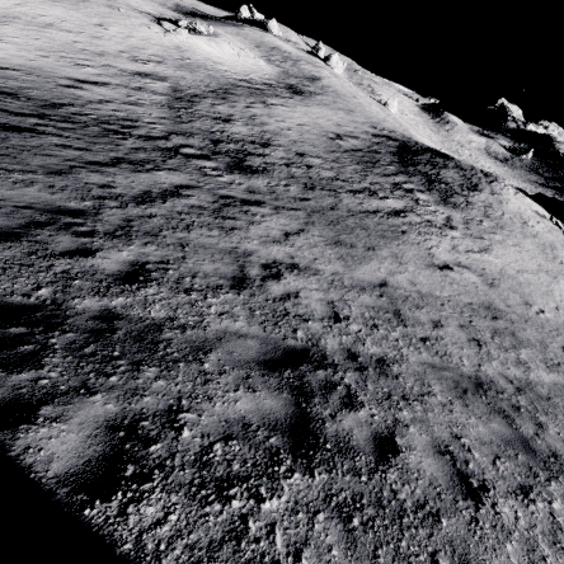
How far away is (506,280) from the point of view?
16.1m

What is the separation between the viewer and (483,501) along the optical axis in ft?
15.8

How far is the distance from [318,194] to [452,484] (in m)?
14.3

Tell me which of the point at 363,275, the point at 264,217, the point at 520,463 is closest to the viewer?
the point at 520,463

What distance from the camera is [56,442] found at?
11.2 feet

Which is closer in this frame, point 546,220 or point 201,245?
point 201,245

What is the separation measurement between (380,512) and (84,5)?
41039mm

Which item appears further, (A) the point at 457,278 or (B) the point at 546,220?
(B) the point at 546,220

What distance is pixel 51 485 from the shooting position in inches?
120

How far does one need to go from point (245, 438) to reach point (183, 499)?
1077mm

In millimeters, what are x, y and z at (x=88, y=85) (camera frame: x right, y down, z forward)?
(-9956, -10120, 20826)

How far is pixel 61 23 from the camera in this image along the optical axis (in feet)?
93.1

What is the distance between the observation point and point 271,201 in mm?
14916

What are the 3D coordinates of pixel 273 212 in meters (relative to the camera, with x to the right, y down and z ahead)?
(-0.27, -2.36, 13.74)

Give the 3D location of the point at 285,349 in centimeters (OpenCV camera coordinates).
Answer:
(6, 111, 668)

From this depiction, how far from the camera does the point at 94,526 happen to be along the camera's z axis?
2.90m

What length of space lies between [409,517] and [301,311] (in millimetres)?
4494

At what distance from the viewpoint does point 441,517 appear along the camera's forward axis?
432cm

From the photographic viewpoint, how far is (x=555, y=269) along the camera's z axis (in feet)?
64.6

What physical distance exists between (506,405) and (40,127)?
15.5m

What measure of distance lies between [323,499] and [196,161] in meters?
14.5

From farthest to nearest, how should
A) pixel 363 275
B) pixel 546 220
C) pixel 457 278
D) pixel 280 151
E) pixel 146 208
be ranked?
pixel 546 220
pixel 280 151
pixel 457 278
pixel 363 275
pixel 146 208
